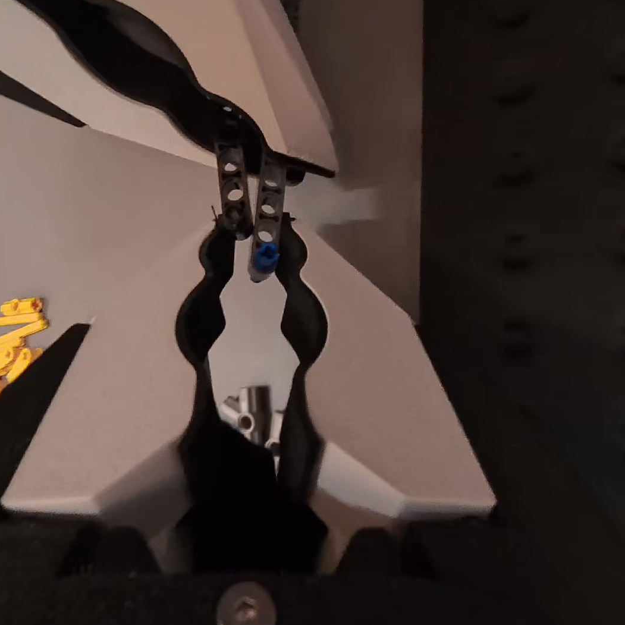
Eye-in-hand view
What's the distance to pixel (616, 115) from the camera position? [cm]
11.9
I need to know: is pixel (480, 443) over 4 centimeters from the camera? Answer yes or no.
yes
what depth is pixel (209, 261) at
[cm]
11.3
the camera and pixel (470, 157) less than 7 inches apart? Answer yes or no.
yes
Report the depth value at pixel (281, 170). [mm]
130
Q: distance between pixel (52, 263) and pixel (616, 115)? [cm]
23.0
